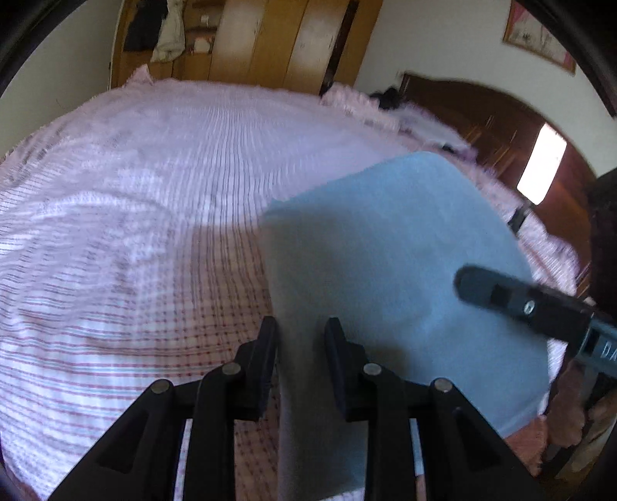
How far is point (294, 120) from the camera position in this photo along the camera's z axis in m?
0.539

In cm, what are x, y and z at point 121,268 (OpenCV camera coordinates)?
(-13.4, 0.3, 14.2)

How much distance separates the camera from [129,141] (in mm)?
270

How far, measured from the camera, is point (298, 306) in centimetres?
11.9

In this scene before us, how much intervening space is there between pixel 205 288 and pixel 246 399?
101 mm

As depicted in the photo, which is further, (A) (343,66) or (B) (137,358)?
(A) (343,66)

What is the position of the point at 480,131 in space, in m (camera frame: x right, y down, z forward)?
(1.025, -0.742, 0.875)

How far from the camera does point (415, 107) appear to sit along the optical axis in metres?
1.273

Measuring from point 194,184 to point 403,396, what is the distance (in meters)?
0.259

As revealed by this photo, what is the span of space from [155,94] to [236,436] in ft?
3.281

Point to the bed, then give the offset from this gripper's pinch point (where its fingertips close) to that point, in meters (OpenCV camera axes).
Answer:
(135, 200), offset (-0.166, -0.098, 0.062)

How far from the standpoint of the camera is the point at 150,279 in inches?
5.67

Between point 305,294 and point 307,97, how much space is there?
1410 mm

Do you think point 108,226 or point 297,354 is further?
point 108,226

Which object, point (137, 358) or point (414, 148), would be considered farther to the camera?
point (414, 148)

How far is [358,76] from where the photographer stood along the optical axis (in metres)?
2.033

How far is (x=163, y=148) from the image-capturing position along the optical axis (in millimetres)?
272

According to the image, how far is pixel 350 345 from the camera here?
92 millimetres
